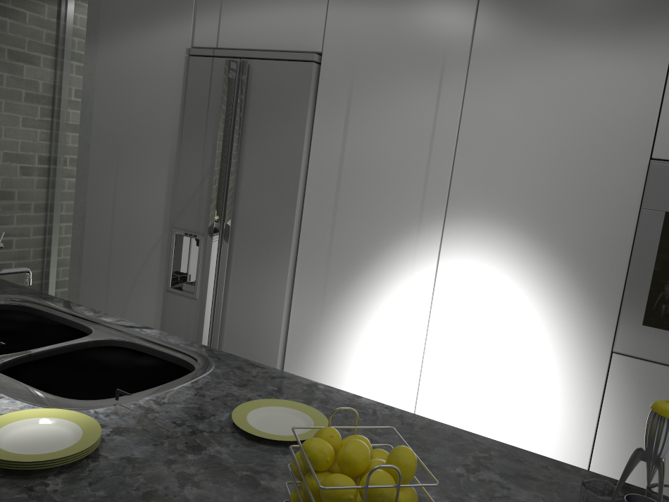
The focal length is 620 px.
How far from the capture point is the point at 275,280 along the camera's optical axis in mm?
2900

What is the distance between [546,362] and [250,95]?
5.71 feet

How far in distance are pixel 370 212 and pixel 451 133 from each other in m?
0.48

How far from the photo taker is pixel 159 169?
3.25m

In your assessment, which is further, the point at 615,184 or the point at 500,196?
the point at 500,196

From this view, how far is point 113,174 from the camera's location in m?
3.42

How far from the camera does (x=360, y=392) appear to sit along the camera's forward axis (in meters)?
2.77

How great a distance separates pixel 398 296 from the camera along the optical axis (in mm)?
2649

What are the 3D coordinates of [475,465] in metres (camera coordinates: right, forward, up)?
(0.30, 1.32, -0.45)

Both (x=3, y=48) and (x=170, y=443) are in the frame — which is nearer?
(x=170, y=443)

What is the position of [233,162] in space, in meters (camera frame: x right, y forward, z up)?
(-0.48, 2.94, 0.42)

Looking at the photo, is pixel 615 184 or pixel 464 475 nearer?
pixel 464 475

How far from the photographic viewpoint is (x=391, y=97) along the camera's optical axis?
8.55ft

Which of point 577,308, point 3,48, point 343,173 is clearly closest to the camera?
point 577,308

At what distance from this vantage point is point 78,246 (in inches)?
141

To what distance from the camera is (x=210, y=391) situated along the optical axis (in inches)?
60.4

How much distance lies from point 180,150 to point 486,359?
1.78 metres

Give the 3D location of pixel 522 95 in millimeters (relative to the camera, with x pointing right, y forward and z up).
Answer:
(710, 2349, 587)

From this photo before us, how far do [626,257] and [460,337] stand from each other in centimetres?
69

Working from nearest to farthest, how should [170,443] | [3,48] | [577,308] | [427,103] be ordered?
1. [170,443]
2. [577,308]
3. [427,103]
4. [3,48]

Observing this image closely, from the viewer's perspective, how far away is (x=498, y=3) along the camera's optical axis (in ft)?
7.77

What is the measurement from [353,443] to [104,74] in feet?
9.85

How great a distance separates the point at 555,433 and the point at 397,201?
3.61 ft
